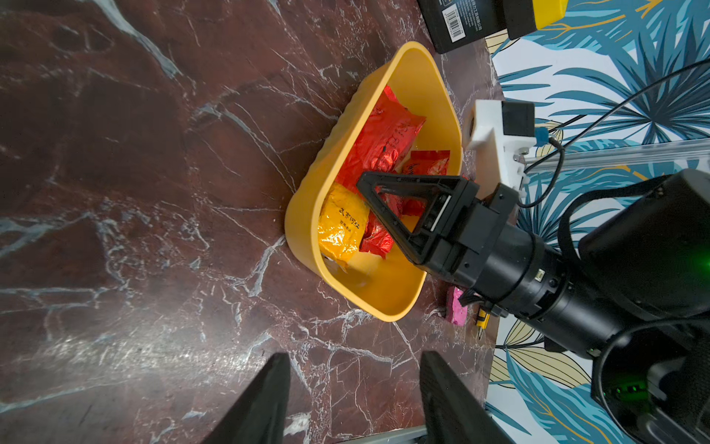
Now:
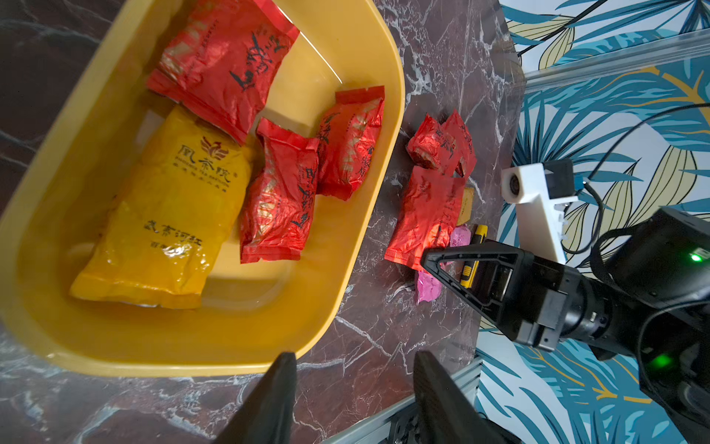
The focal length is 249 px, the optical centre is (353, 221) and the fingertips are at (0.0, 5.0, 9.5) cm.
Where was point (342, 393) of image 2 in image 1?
[387, 393]
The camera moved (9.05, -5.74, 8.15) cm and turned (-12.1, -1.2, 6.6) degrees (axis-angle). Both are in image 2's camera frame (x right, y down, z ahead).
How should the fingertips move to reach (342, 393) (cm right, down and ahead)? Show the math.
Same point in image 1: (387, 393)
Lens distortion: small
With the camera's turn undone = (387, 393) rotated by (12.1, 1.2, -6.6) degrees = (403, 320)
Shift in y = 320 - 393 = -73 px
Pixels from centre = 320 - 221 = 99 px
Depth = (focal length * move down - pixels from centre * move ahead) / shift = (249 * (-5.74) - 99 * 8.15) / (-73) = (-1429.26 - 806.85) / (-73) = -2236.11 / (-73) = 30.6 cm
Right of the camera: about -1.4 cm
Down from the camera: about 19.8 cm
From the fingertips = (right, down, depth) - fingertips = (-1.4, 19.8, 30.6) - (0.0, 5.0, 9.5) = (-1.4, 14.8, 21.1) cm
Would the fingertips close on that exact spot? no
